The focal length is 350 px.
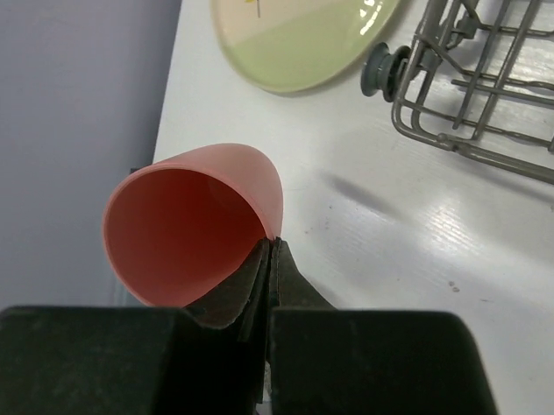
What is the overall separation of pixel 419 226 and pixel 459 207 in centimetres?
3.3

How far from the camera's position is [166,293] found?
0.171 meters

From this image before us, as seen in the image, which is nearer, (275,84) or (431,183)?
(431,183)

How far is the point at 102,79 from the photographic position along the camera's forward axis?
1.366 ft

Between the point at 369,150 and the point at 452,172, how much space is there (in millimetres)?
66

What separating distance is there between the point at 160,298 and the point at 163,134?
0.329 m

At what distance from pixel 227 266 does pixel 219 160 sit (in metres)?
0.070

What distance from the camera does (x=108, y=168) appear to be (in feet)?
1.564

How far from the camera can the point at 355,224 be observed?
0.298 meters

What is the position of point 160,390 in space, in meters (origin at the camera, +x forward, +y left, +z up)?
(0.031, 0.011, -0.017)

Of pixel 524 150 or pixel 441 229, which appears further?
pixel 441 229

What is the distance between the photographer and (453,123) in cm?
23.9

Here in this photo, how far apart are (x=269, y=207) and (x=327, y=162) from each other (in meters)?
0.167

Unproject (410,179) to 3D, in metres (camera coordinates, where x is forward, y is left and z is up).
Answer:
(0.263, -0.103, 0.021)

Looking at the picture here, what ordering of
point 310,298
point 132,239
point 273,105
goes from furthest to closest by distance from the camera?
point 273,105, point 132,239, point 310,298

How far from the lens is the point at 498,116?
0.728 ft

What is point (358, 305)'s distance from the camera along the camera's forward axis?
305 mm

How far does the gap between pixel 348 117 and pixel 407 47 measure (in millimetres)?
112

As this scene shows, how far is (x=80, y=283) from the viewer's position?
531 mm

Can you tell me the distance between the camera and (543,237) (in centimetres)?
21.6

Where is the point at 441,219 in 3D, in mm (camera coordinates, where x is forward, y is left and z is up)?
(253, -123, -9)

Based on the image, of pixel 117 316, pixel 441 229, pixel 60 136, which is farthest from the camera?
pixel 60 136

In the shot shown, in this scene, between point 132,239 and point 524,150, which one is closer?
point 132,239
